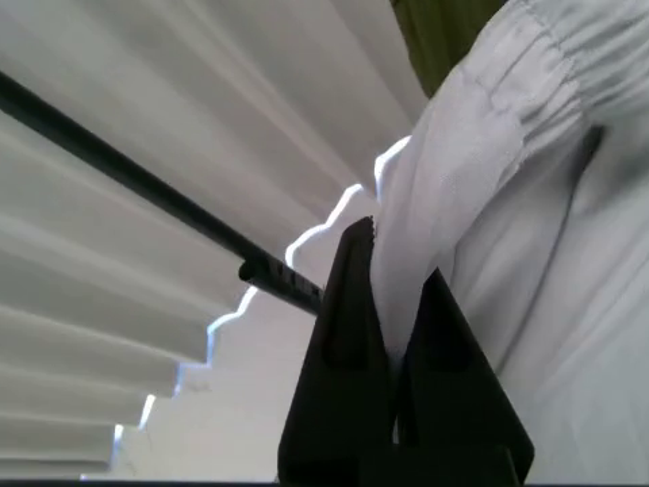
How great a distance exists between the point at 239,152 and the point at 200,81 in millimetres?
213

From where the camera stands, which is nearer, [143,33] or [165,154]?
[143,33]

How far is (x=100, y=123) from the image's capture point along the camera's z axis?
957 mm

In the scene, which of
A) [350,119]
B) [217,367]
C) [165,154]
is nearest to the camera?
[165,154]

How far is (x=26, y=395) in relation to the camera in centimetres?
124.3

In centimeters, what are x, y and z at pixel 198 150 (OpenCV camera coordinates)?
(-31.5, -23.2, 110.7)

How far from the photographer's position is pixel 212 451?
133.6cm

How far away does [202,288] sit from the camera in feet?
4.550

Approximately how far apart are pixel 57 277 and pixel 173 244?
28.9cm

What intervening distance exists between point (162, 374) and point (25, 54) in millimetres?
1029

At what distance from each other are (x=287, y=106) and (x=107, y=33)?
0.426 meters

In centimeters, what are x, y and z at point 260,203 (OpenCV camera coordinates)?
(-18.7, -11.8, 130.3)

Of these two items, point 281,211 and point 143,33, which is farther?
point 281,211

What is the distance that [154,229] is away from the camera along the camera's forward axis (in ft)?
3.788

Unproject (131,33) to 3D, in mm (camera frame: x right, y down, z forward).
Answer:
(-383, -419, 879)

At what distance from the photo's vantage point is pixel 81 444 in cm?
148.1

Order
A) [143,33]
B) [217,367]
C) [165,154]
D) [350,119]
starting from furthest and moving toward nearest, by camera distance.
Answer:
[217,367], [350,119], [165,154], [143,33]

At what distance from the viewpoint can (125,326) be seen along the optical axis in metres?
1.279

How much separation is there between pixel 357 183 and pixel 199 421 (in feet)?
3.029

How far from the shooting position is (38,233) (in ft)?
3.335

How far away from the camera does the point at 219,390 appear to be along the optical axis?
1426 mm

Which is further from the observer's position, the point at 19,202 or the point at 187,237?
the point at 187,237

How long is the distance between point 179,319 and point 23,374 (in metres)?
0.426
